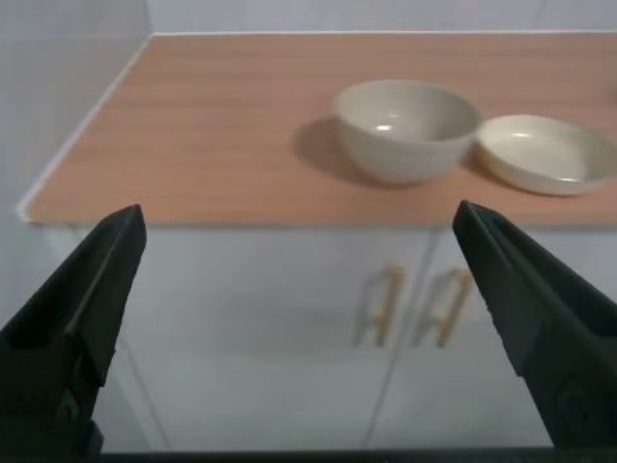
width (the bowl):
14.3 centimeters
the bowl distance from viewpoint:
47.2 centimeters
